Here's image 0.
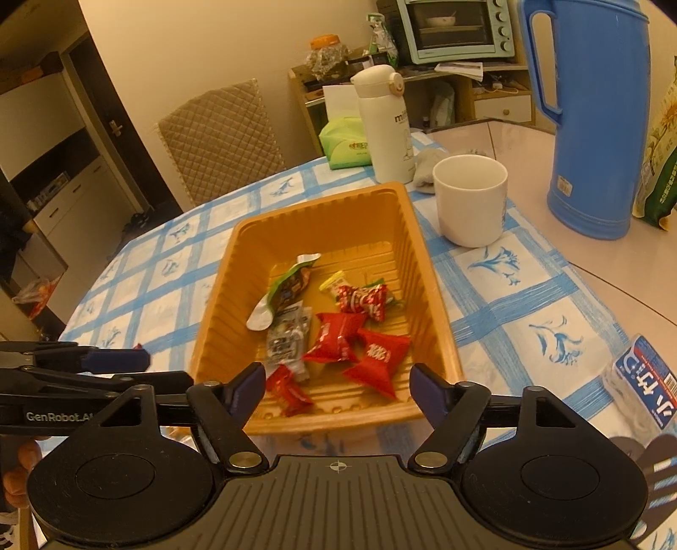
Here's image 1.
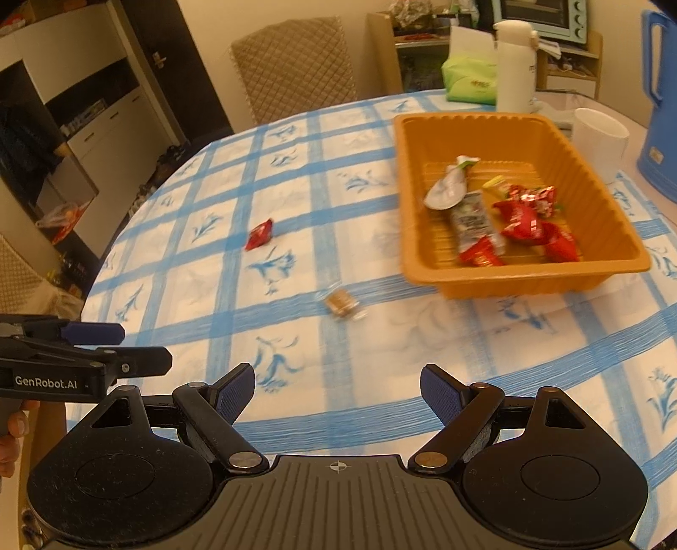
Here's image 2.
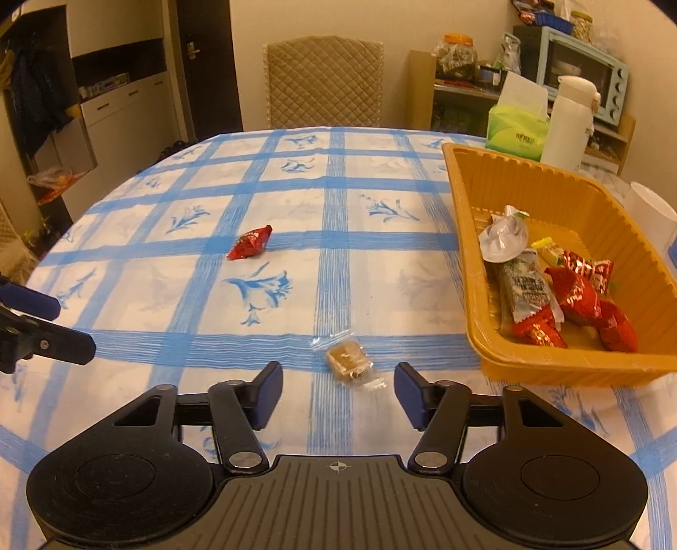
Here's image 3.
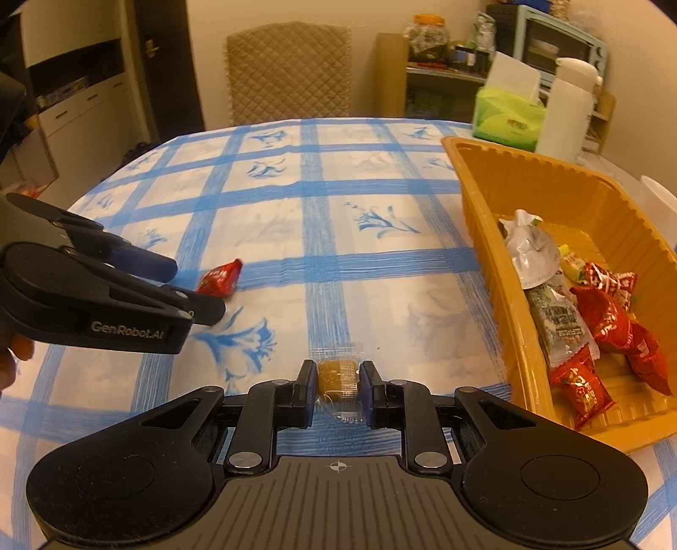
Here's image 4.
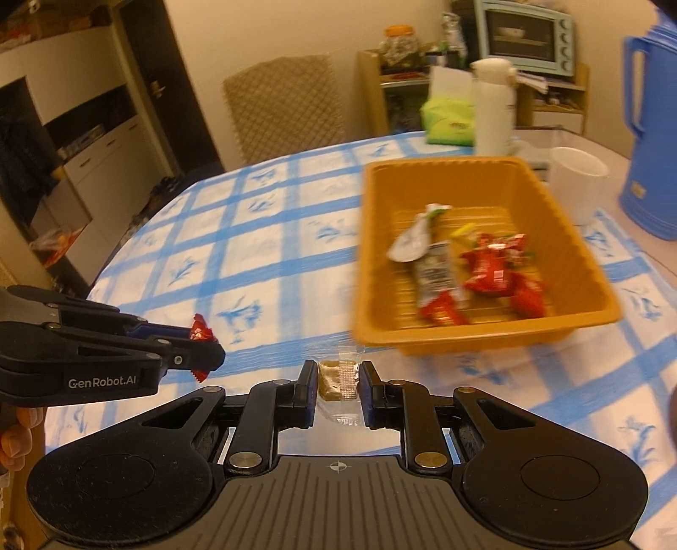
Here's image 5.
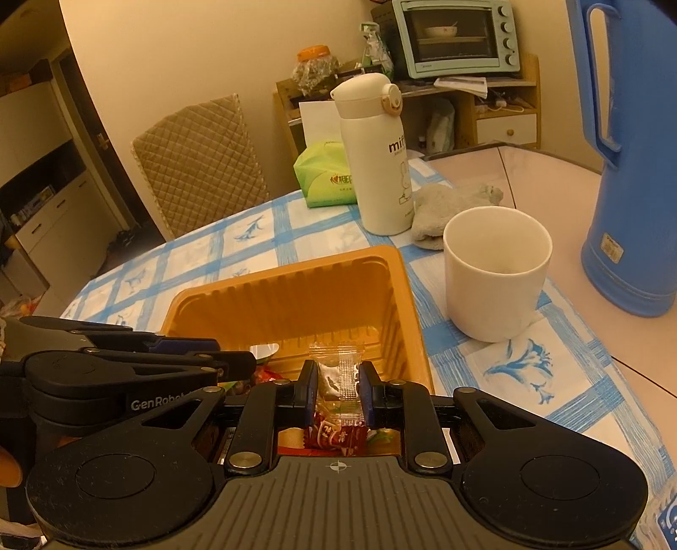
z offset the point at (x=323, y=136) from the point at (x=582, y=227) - 11 centimetres
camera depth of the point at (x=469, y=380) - 22 centimetres
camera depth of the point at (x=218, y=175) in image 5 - 102 centimetres
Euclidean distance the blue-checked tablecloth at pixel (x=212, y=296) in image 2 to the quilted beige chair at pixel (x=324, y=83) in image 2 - 105 centimetres
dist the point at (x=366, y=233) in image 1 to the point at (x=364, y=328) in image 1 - 11 centimetres
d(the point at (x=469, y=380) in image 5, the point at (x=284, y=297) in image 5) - 17 centimetres
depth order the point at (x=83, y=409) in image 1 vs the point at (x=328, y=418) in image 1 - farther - the point at (x=83, y=409) in image 1
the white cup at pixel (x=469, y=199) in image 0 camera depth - 28 centimetres
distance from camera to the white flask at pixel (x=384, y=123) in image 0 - 40 centimetres
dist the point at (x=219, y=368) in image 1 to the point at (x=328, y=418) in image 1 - 12 centimetres
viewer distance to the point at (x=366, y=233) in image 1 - 33 centimetres
